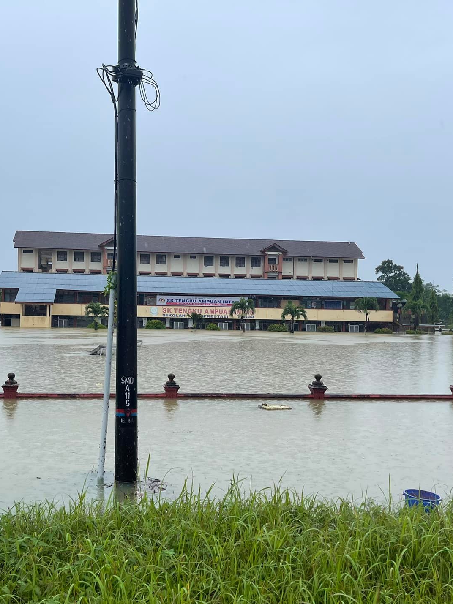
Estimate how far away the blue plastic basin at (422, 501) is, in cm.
445.3
